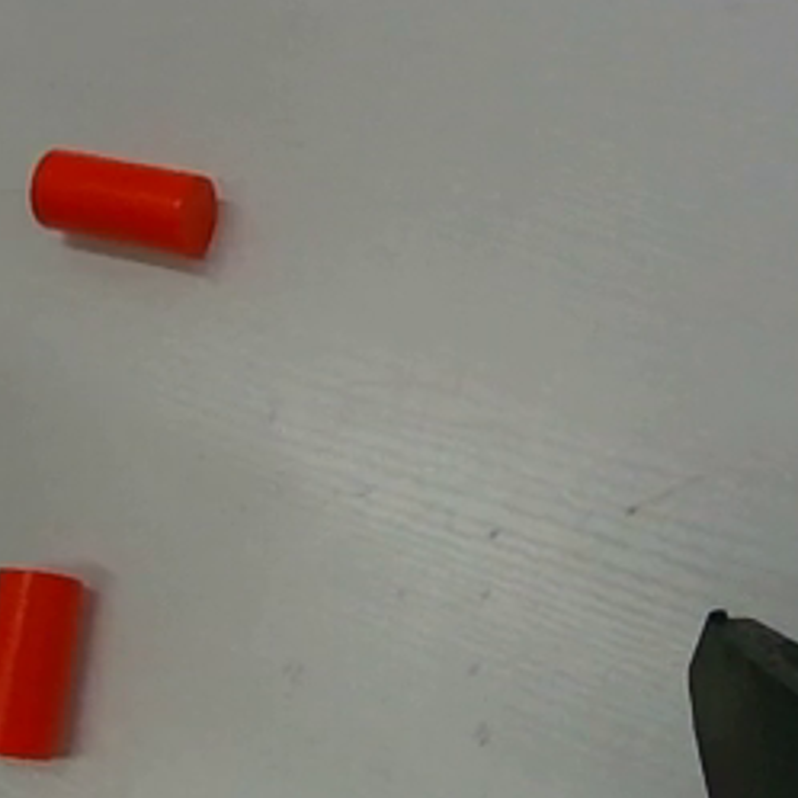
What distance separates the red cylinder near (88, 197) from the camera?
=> I'd say 358 millimetres.
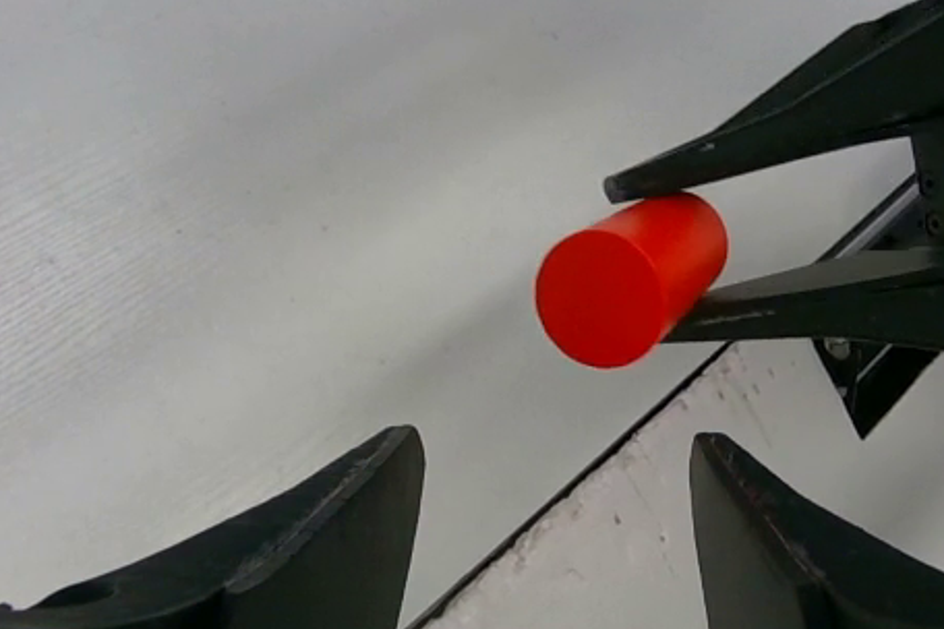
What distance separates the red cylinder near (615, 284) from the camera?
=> I'd say 134 millimetres.
